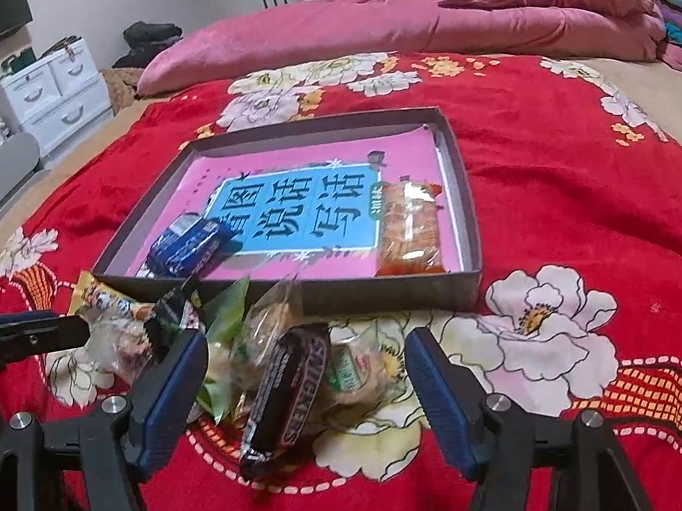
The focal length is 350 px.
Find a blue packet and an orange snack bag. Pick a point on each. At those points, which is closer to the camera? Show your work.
Blue packet: pixel (188, 246), depth ~ 26.7 cm
Orange snack bag: pixel (410, 227), depth ~ 22.0 cm
Depths: 22.0 < 26.7
Closer: orange snack bag
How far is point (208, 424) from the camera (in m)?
0.178
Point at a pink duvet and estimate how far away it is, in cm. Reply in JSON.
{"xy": [512, 4], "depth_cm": 53.2}
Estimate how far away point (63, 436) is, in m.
0.061
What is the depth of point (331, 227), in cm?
27.6
